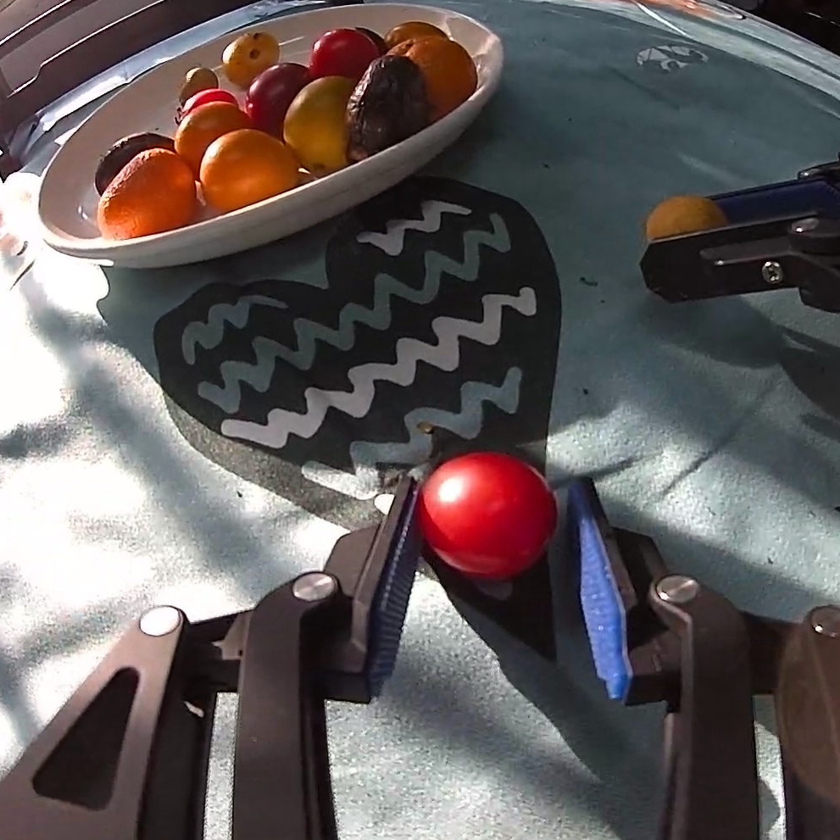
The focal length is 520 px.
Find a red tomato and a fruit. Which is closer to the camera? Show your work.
Red tomato: at (487, 514), depth: about 10.5 cm
Fruit: at (685, 216), depth: about 13.5 cm
Comparison: 10.5 < 13.5
Closer to the camera: red tomato
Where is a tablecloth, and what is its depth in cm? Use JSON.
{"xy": [748, 99], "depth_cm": 24.3}
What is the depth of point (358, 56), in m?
0.195
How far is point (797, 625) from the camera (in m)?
0.065
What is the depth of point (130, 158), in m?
0.172
